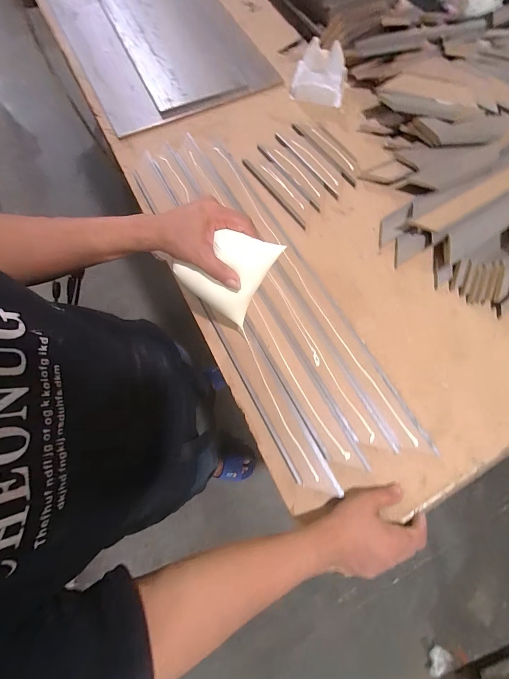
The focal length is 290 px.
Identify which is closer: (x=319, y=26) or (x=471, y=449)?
(x=471, y=449)

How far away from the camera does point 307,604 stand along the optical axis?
105.2 centimetres

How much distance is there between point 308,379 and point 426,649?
1.19 metres

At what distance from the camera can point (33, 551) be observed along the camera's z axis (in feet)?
0.68

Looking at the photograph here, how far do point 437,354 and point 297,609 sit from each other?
3.718 feet

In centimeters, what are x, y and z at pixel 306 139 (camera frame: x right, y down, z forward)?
(10.9, -40.0, 56.5)

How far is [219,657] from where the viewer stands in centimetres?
106.2

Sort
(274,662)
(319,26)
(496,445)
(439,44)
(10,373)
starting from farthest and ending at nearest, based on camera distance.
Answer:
(274,662), (319,26), (439,44), (496,445), (10,373)

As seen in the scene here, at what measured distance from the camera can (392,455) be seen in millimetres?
381

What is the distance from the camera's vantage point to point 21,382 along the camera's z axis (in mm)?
213

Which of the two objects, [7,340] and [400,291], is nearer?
[7,340]

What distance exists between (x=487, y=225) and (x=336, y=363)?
1.107 feet

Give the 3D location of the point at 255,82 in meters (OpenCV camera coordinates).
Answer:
(0.009, -0.560, 0.625)

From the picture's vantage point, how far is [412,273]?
0.47 meters

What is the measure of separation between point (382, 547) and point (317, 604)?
1.01m

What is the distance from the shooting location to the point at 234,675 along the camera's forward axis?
1.03 metres

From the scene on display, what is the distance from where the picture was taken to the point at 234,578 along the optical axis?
287 millimetres

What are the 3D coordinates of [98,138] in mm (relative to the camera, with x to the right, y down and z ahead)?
(-478, -635, 958)

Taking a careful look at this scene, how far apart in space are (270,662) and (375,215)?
4.661 feet

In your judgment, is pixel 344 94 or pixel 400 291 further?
pixel 344 94

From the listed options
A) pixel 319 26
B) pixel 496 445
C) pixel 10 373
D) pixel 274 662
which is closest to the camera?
pixel 10 373

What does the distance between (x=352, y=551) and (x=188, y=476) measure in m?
0.31

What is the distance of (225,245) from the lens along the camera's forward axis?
0.33m
